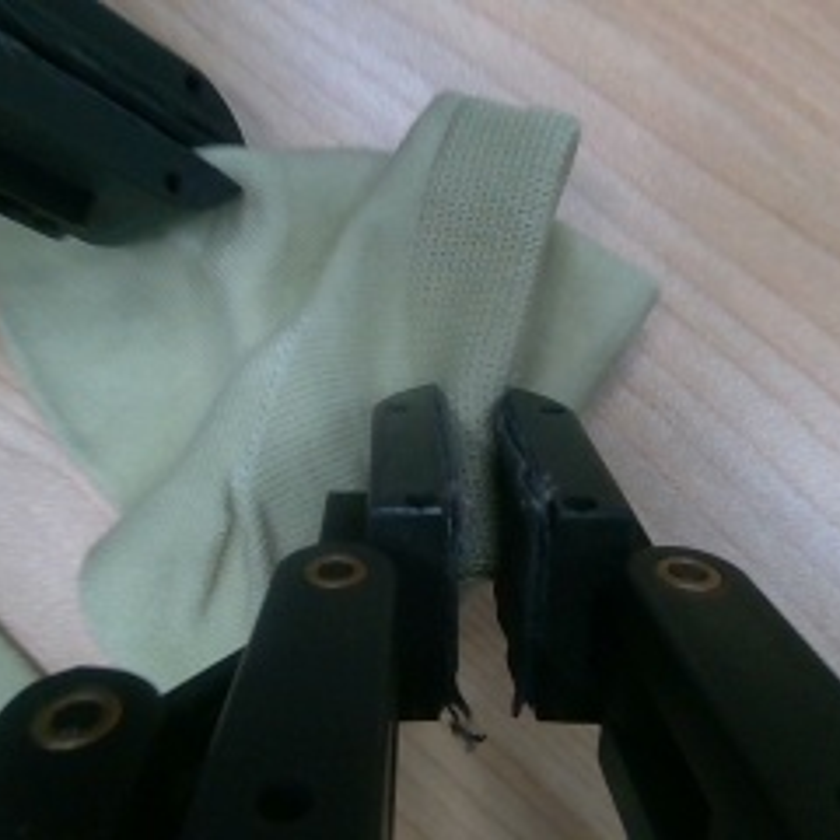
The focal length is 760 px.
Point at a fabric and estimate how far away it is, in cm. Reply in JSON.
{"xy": [215, 341], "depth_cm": 10.2}
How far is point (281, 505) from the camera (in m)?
0.089
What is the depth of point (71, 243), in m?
0.123
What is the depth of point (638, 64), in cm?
13.1
